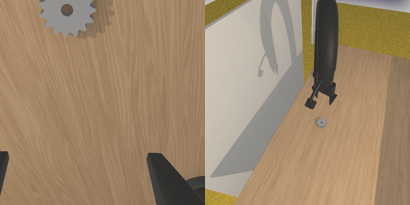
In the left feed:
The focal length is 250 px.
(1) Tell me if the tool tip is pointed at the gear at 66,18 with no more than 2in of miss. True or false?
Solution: True
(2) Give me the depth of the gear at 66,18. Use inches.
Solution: 10.5in
